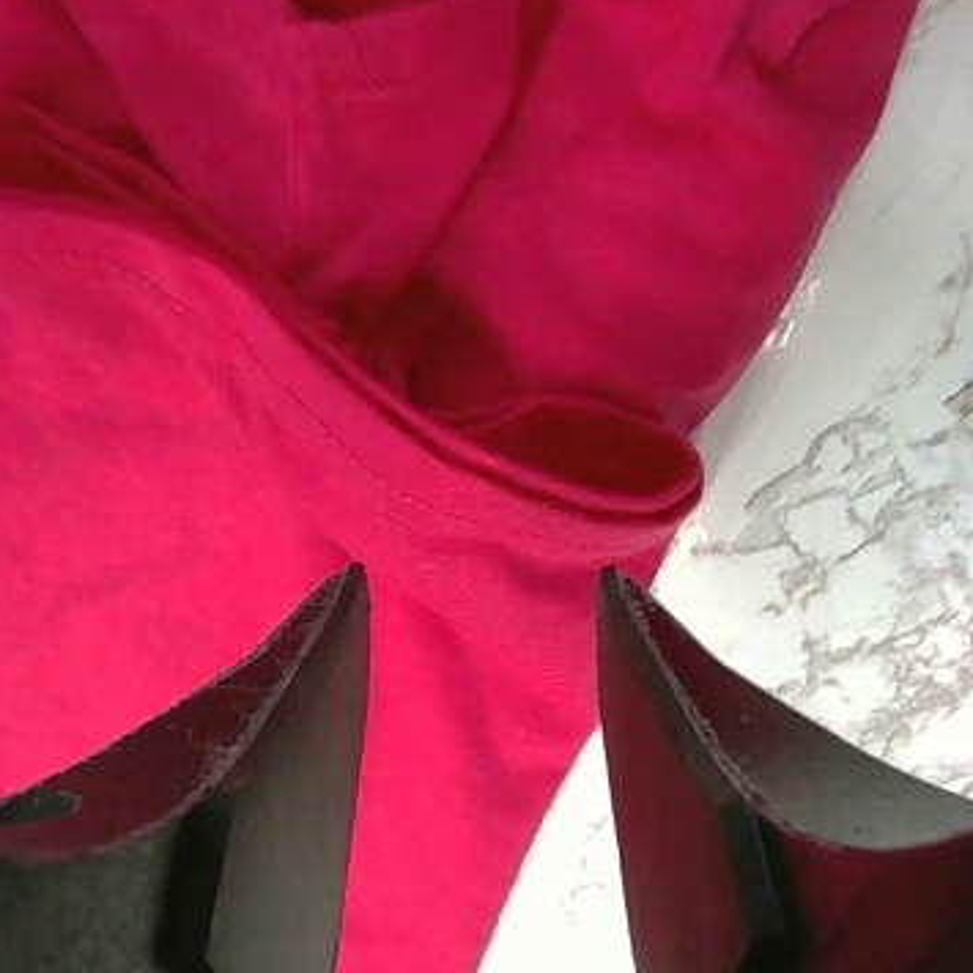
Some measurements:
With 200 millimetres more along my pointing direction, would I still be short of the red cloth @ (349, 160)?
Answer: Nope.
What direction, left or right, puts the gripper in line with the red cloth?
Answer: left
